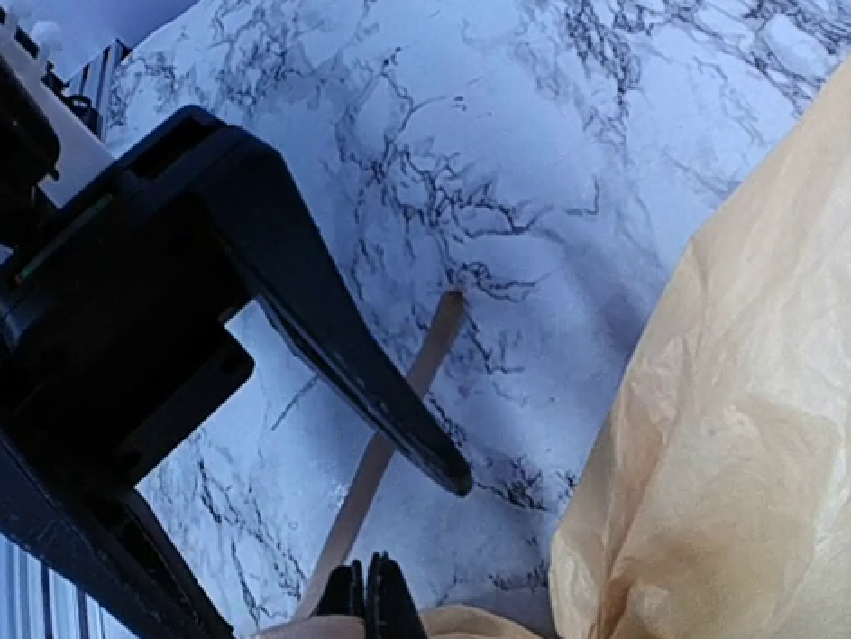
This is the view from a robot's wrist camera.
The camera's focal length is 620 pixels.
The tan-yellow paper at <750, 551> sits 6.6 centimeters from the gripper's fingertips.
